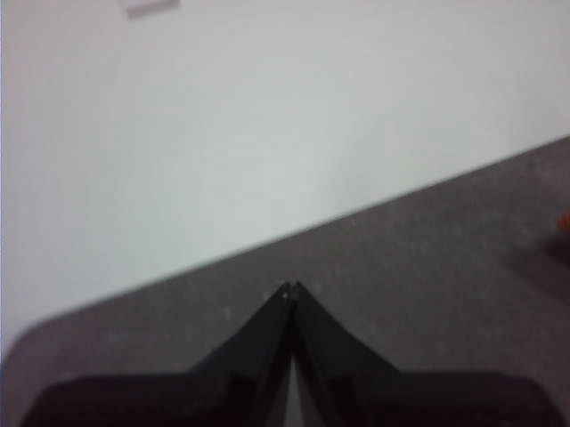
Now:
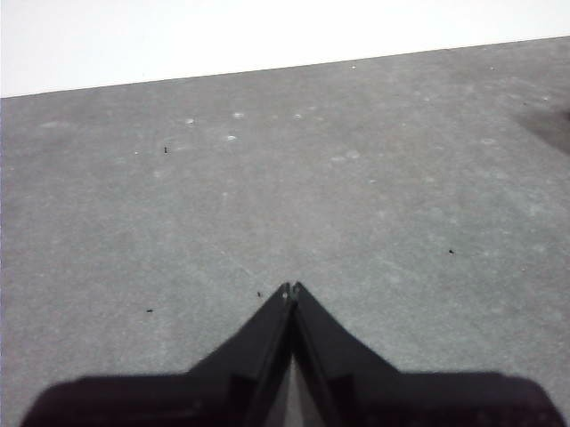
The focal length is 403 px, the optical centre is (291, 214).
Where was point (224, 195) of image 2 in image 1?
hidden
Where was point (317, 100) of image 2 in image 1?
[329, 269]
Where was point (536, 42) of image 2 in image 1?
[503, 164]
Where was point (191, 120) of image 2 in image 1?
[228, 314]
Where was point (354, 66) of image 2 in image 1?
[352, 223]
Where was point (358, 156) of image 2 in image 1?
[375, 332]
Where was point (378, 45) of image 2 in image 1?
[369, 198]
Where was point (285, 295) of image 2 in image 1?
on the gripper
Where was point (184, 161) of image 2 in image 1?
hidden
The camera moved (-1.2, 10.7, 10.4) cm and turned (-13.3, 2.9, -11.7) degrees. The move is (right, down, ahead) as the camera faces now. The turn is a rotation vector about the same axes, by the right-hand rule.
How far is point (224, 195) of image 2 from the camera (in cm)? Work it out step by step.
Match in image 1: hidden, so can't triangulate
Estimated depth ≈ 38.3 cm
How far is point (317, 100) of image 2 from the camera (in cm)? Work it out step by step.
Match in image 1: (329, 269)
Lens distortion: small
With the camera's turn undone = (329, 269) rotated by (13.3, -2.9, 11.7) degrees = (306, 180)
Parallax in y = 180 - 100 = 80 px
Pixels from centre = 180 - 214 = -34 px
Depth = (focal length · move down - pixels from centre · move ahead) / parallax = (403 · 10.7 - (-34) · 10.4) / 80 = (4312.1 - (-353.6)) / 80 = 4665.7 / 80 = 58.3 cm
